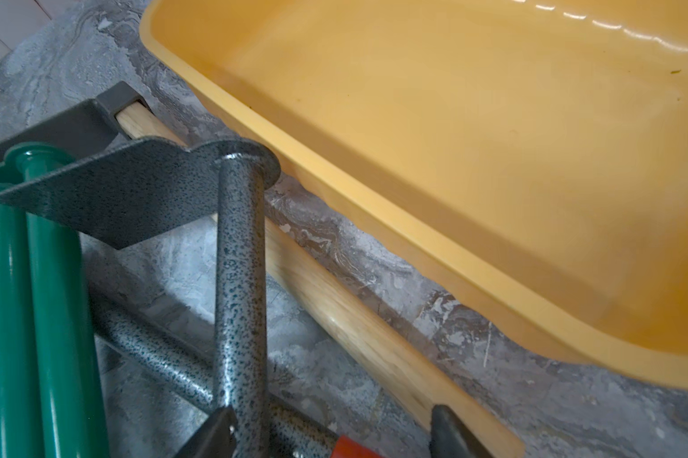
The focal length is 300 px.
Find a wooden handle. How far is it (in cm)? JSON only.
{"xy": [393, 362], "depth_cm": 13.7}
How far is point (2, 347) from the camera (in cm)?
15.2
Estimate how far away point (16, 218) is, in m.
0.177
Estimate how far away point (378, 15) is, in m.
0.257
